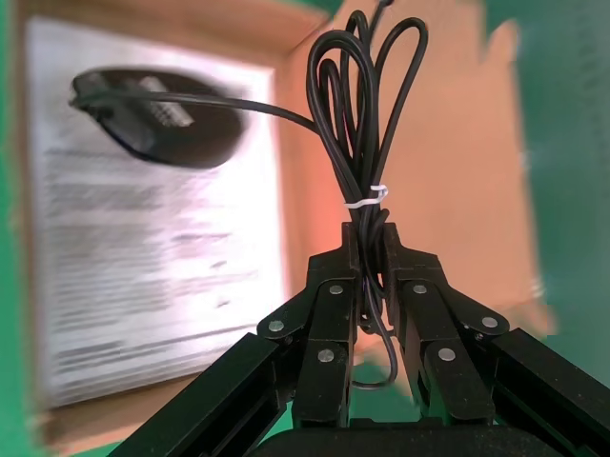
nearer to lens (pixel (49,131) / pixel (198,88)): pixel (49,131)
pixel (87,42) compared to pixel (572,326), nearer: pixel (87,42)
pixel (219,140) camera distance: 0.293 m
